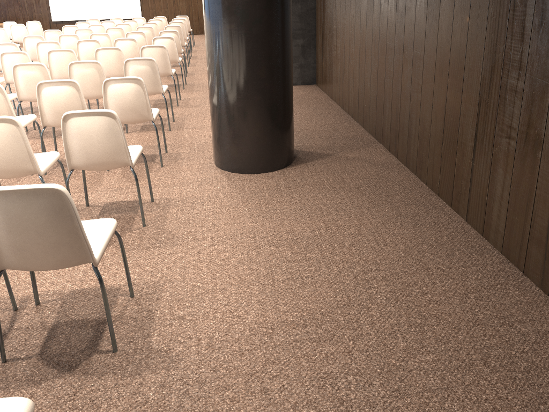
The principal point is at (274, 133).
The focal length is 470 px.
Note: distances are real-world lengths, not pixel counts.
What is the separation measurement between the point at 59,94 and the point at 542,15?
12.2 feet

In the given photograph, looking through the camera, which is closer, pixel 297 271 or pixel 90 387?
pixel 90 387

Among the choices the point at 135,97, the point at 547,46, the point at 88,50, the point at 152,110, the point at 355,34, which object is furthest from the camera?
the point at 88,50

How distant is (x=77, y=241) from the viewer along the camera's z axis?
2037 mm

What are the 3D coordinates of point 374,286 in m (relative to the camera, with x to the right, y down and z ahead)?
(0.56, 0.86, 2.65)

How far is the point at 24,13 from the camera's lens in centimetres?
1616

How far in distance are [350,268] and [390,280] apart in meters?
0.24

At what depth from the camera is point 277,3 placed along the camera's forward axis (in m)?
3.93

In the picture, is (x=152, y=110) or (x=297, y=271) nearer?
(x=297, y=271)

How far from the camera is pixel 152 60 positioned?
5347 mm

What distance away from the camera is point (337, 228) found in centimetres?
329

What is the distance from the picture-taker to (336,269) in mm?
2821

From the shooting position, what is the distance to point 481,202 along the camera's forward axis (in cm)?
312

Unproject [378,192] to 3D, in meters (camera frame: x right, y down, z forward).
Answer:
(0.85, 0.48, 3.83)

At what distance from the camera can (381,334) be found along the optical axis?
2287 millimetres

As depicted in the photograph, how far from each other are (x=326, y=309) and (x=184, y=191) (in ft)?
6.10

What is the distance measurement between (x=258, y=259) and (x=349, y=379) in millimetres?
1040

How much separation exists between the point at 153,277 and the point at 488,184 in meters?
2.17

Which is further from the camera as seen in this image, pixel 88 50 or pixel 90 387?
pixel 88 50

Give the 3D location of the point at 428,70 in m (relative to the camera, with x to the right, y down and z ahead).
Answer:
(1.23, -0.50, 3.76)

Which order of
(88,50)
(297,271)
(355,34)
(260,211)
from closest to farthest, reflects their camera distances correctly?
(297,271)
(260,211)
(355,34)
(88,50)

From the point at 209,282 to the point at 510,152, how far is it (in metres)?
1.92

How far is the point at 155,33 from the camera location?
1100 cm
